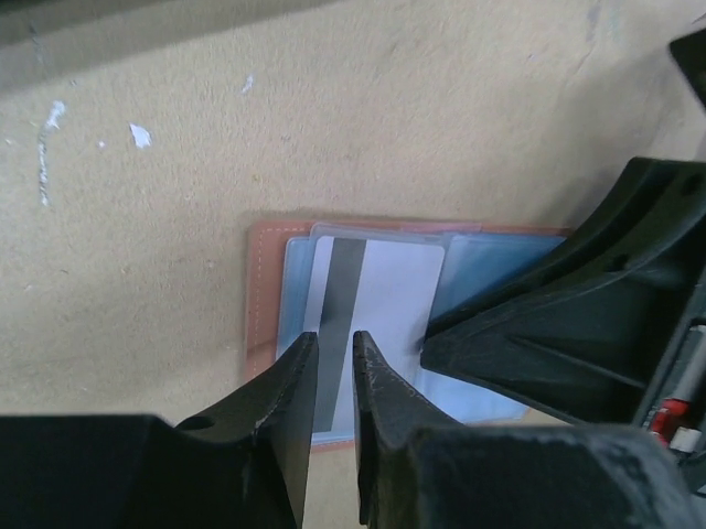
Not the pixel distance, the real one: how far is the surface at [643, 87] from the surface at [624, 320] in mm? Return JSON.
Answer:
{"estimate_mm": 124}
So how far away from us is the surface at [643, 87] in this picture in mm? Return JSON.
Answer:
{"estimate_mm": 205}
Which one's further back, the surface at [46, 92] or the surface at [463, 165]? Return JSON.
Answer:
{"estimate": "surface at [463, 165]"}
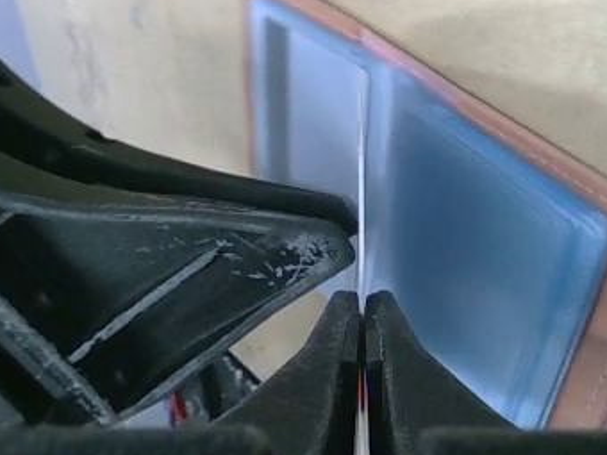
Not the pixel distance, the real one: how far is the surface at [13, 300] from the surface at [58, 229] in mm? Return JSON.
Answer:
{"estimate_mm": 21}
So how far away from us is the surface at [13, 300] in this picture in mm? Return JSON.
Answer:
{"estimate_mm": 182}
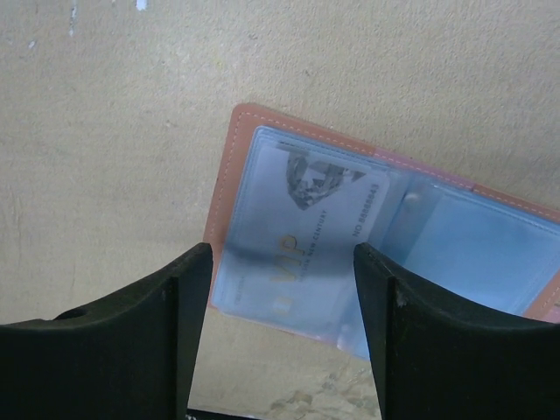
Not the pixel distance, the real one: how far is the surface at [21, 69] from the surface at [220, 147] in mm? Return JSON.
Answer:
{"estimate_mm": 93}
So how far away from us is the surface at [298, 129] in this picture in mm? Return JSON.
Answer:
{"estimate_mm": 141}
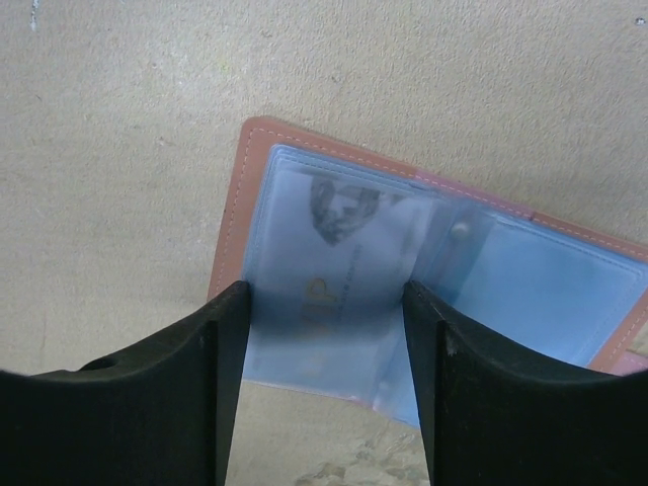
Not the pixel distance, the real one: how far is the surface at [519, 223] from the surface at [256, 269] in mm? Return JSON.
Answer:
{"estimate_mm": 95}
So how far away from us is the surface at [256, 269] in this picture in mm? Return JSON.
Answer:
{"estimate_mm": 149}
